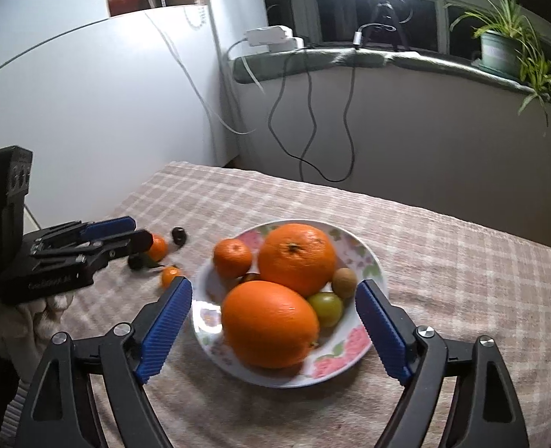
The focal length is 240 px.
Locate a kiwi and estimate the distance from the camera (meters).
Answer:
(345,278), 0.203 meters

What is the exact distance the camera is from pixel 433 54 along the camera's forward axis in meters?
0.734

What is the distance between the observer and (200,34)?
488 mm

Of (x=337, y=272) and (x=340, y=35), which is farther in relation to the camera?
(x=340, y=35)

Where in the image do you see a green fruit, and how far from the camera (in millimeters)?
(325, 308), 187 millimeters

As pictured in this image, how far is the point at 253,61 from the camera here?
1.775ft

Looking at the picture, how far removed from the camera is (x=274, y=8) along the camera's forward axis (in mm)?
842

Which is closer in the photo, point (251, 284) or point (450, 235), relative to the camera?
point (251, 284)

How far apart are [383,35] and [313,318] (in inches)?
26.70

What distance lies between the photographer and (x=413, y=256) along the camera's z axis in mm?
246

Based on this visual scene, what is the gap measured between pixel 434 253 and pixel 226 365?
0.254 m

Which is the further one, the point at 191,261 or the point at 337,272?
the point at 191,261

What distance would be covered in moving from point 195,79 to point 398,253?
2.044 feet

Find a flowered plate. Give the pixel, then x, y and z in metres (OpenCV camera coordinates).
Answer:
[208,321], at (-0.060, 0.088, 0.199)

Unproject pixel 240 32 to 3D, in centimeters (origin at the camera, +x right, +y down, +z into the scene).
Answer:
(-11.2, -61.9, 59.4)

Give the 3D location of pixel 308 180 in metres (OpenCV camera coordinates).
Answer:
(0.098, -0.126, 0.695)

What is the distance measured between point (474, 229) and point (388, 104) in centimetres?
34.6

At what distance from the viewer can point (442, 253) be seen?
0.787 ft

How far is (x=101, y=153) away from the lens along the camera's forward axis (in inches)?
15.32

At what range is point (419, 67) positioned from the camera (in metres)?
0.362

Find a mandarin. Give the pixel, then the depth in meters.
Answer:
(232, 257), 0.217 meters
